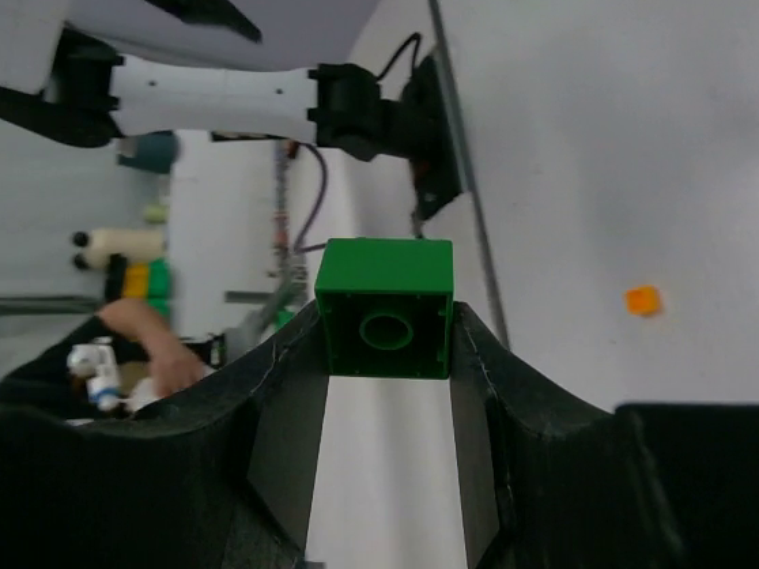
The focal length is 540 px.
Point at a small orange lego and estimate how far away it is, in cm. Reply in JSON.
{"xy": [645, 300], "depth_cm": 35.2}
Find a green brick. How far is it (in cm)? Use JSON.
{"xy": [385, 290], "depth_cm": 12.2}
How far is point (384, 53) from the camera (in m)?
0.78
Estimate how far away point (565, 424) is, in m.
0.07
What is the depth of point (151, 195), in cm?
259.3
